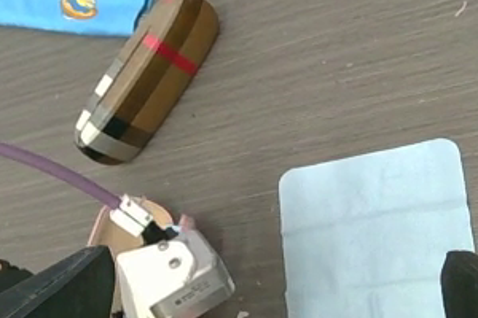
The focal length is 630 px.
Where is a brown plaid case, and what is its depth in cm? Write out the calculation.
Position in the image: (139, 89)
Edges: (116, 58), (177, 99)
Apparent size = sqrt((177 - 116)^2 + (99 - 58)^2) = 73 px
Real size ≈ 5.8 cm
Depth = focal length * real size / apparent size = 630 * 5.8 / 73 = 50.1 cm
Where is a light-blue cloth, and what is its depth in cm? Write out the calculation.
Position in the image: (373, 221)
Edges: (284, 255), (471, 240)
Apparent size = sqrt((471 - 284)^2 + (255 - 240)^2) = 188 px
Real size ≈ 13.3 cm
Depth = focal length * real size / apparent size = 630 * 13.3 / 188 = 44.6 cm
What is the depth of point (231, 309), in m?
0.471
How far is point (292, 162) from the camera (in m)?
0.474
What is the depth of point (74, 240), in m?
0.553
